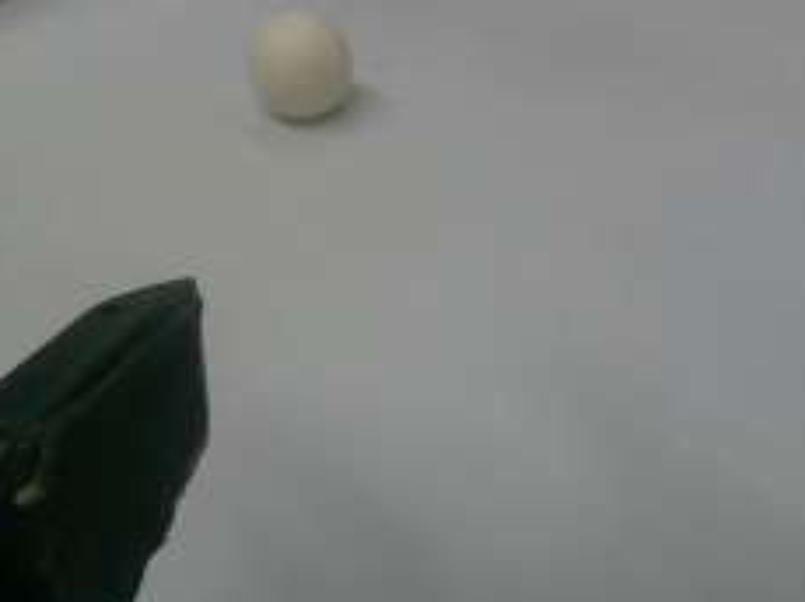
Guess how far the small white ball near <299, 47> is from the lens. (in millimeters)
280
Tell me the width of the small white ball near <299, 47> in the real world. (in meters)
0.038
